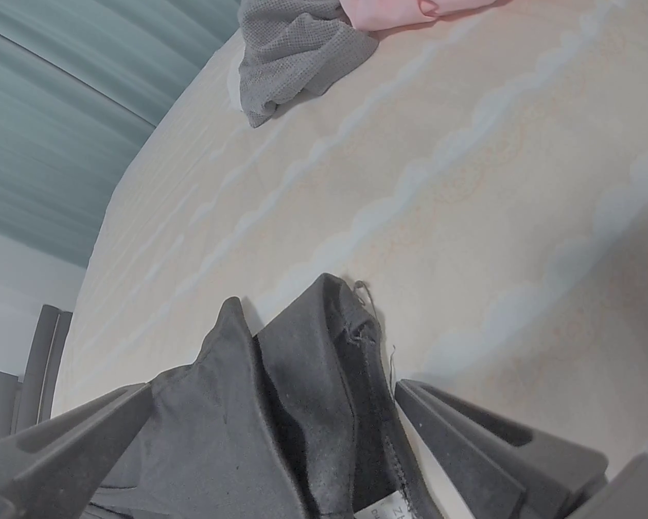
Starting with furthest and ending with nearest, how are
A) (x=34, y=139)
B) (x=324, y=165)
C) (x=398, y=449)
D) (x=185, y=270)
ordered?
(x=34, y=139), (x=185, y=270), (x=324, y=165), (x=398, y=449)

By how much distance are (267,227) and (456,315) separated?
0.443 ft

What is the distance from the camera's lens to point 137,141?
1211mm

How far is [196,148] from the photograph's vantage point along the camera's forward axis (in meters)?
0.373

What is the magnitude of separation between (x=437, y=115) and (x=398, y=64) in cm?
7.1

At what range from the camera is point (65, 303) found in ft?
5.450

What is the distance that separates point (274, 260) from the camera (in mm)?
172

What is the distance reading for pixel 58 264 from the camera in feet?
5.568

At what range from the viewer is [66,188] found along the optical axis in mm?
1262

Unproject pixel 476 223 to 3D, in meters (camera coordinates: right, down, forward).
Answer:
(0.067, -0.015, 0.111)

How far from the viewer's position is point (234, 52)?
1.803 feet

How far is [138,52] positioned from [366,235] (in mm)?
1507

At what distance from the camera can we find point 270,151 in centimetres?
22.7

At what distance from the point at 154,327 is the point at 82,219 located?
2.102m

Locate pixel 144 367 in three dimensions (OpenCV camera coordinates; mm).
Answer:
(-182, 115, 225)

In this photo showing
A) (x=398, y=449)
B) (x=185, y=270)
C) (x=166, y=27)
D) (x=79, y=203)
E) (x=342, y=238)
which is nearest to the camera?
(x=398, y=449)

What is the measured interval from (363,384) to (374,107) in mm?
167

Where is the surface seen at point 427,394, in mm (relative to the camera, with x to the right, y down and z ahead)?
(35, 44, 82)

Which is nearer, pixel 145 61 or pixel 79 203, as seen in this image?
pixel 145 61

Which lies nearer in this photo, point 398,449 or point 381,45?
point 398,449

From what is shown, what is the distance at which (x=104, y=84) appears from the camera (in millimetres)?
908

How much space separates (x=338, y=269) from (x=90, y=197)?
2.078 metres

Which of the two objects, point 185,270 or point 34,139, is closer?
point 185,270
